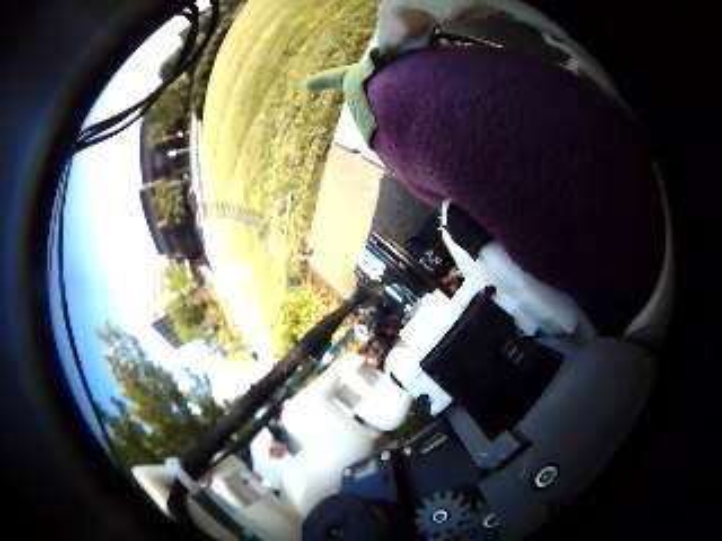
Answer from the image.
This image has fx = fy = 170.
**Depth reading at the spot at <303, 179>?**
Around 1.64 m

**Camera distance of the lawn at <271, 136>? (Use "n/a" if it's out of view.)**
Around 1.75 m

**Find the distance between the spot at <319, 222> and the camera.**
Around 1.78 m

